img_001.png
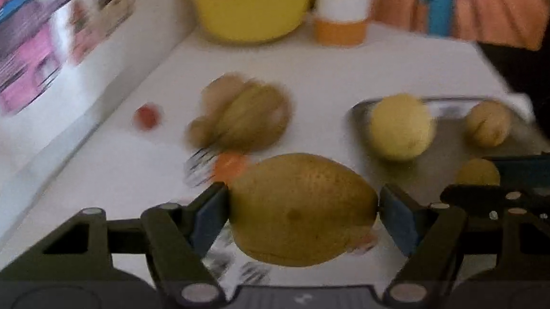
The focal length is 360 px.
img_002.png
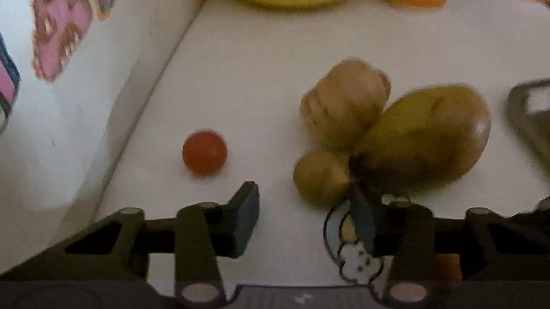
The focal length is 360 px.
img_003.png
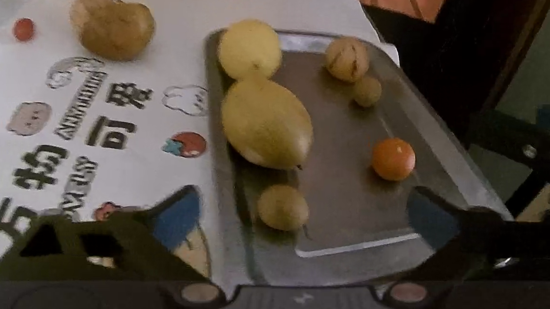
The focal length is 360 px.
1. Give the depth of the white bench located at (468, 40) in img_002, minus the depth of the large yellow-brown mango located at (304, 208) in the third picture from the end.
19.0 cm
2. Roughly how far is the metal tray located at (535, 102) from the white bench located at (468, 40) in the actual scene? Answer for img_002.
11.1 cm
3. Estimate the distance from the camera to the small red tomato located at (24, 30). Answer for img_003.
26.6 cm
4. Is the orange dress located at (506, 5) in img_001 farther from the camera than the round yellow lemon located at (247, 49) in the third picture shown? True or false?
True
